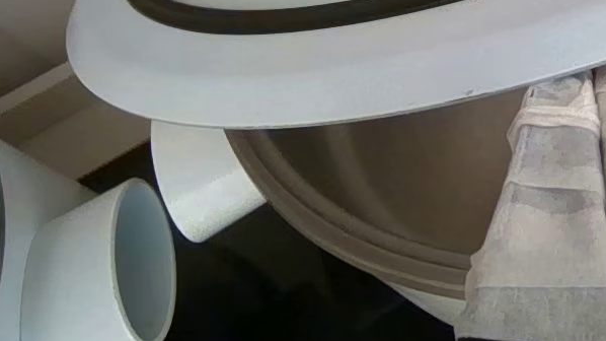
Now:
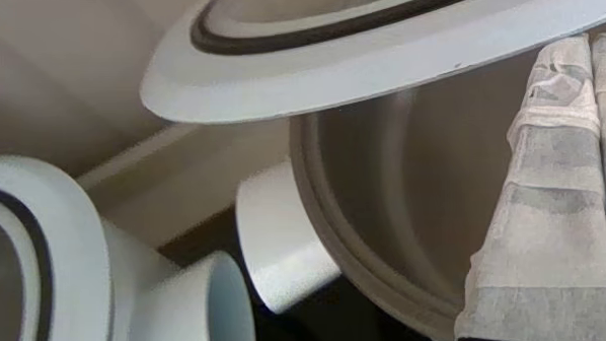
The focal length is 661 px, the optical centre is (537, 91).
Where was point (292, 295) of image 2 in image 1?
[212, 224]
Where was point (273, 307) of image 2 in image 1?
[191, 236]
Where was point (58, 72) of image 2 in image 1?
out of view
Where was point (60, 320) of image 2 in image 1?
out of view
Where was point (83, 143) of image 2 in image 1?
out of view
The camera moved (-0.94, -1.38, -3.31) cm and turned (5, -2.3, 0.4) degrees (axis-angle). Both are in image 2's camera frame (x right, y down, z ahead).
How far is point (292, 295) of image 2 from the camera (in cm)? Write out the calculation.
Match in image 1: (212, 224)
Lens distortion: small
Corrected for the turn = (212, 224) rotated by (-5, 2.3, -0.4) degrees = (239, 284)
Shift in x = 239 - 292 = -53 px
Pixels from centre = 239 - 537 = -298 px
Depth = (focal length * move right - pixels from centre * move ahead) / shift = (661 * (-0.94) - (-298) * (-3.31)) / (-53) = (-621.34 - 986.38) / (-53) = -1607.72 / (-53) = 30.3 cm
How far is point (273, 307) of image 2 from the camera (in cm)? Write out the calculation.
Match in image 1: (191, 236)
Lens distortion: small
Corrected for the turn = (191, 236) rotated by (-5, 2.3, -0.4) degrees = (218, 297)
Shift in x = 218 - 273 = -55 px
Pixels from centre = 218 - 537 = -319 px
Depth = (focal length * move right - pixels from centre * move ahead) / shift = (661 * (-0.94) - (-319) * (-3.31)) / (-55) = (-621.34 - 1055.89) / (-55) = -1677.23 / (-55) = 30.5 cm
